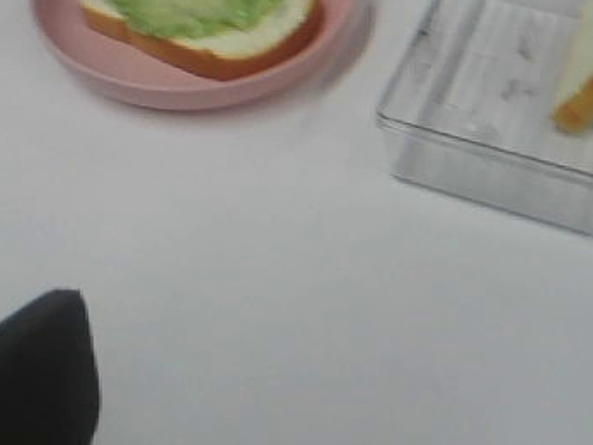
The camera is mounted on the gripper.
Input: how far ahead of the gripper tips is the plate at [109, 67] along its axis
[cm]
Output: Approx. 40.0 cm.
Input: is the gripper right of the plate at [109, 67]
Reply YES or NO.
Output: YES.
